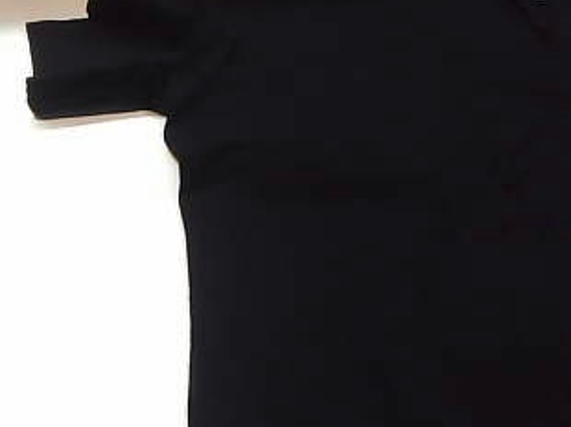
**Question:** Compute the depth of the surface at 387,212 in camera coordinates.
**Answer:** About 36.8 cm from the camera.

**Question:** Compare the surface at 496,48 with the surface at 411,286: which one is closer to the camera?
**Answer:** the surface at 411,286

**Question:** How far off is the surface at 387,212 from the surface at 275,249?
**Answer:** ~5.3 cm

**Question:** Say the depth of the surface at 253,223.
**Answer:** Roughly 37.0 cm from the viewpoint.

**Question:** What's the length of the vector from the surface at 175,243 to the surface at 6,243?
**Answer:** The distance is about 7.9 cm.

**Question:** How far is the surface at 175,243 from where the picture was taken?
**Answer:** It's roughly 36.9 cm from the lens.

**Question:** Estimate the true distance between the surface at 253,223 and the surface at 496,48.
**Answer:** approx 22.1 cm

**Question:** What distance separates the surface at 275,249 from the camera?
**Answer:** The surface at 275,249 sits about 35.3 cm away.

